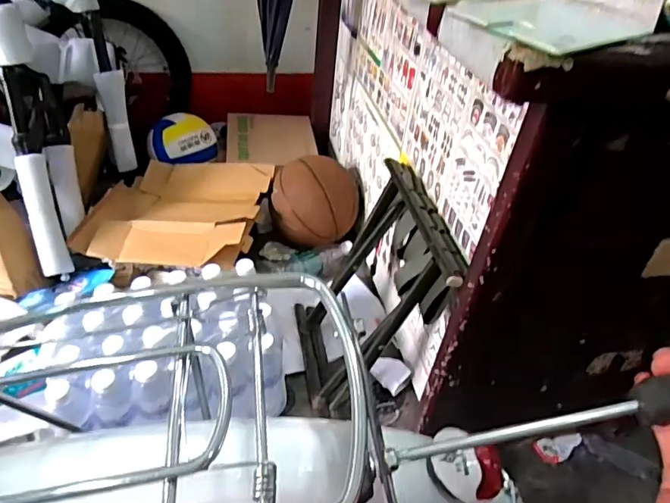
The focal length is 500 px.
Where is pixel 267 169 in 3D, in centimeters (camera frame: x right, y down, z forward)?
(-17.8, -21.6, 131.3)

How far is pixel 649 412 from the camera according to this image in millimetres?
239

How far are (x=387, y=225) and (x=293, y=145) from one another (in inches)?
25.25

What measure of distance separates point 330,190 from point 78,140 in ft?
2.097

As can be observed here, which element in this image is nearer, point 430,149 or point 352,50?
point 430,149

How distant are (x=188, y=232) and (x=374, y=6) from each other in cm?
64.6

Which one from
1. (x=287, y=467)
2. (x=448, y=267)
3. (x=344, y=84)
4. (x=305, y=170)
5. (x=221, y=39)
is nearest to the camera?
(x=287, y=467)

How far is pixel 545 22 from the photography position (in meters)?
0.488

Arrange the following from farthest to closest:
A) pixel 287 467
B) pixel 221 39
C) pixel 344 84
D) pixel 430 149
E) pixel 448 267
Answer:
pixel 221 39 > pixel 344 84 > pixel 430 149 > pixel 448 267 > pixel 287 467

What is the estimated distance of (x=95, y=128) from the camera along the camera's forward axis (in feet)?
4.190

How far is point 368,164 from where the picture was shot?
1205 millimetres

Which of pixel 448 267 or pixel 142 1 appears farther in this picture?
pixel 142 1

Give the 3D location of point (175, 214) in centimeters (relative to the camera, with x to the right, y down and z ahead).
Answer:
(-38.6, -9.1, 120.9)

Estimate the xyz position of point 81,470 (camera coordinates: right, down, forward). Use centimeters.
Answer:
(-13.5, 11.7, 26.6)

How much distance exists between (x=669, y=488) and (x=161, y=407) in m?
0.713

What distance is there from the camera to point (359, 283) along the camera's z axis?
3.953 ft

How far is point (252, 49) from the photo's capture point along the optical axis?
1636 millimetres

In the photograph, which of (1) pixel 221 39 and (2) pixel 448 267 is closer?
(2) pixel 448 267

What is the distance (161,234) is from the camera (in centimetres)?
115.0

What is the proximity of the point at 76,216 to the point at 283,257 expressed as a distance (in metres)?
0.495

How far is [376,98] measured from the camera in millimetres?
1126

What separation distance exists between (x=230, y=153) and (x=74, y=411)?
875 mm

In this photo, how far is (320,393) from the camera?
0.965 m
